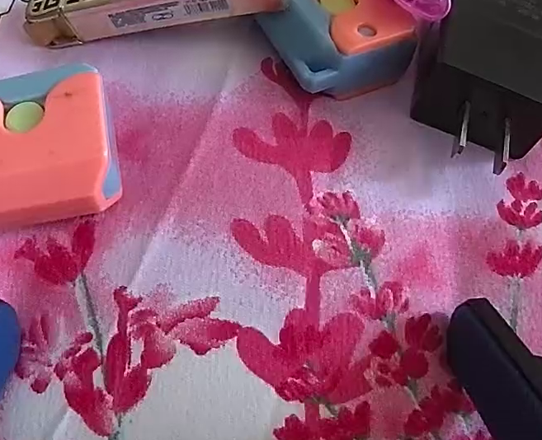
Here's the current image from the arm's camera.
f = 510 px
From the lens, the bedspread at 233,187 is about 12 cm away.
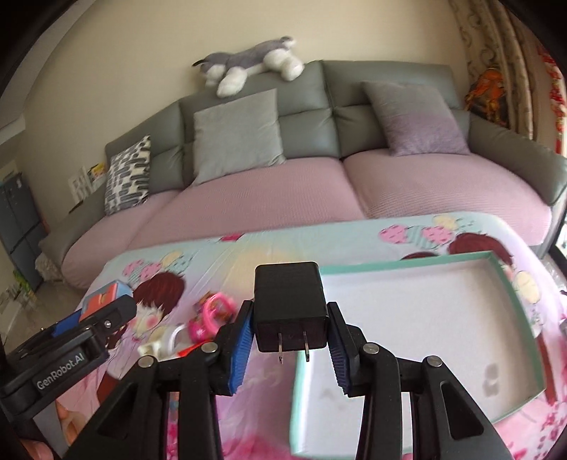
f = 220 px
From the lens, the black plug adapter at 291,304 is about 11 cm away.
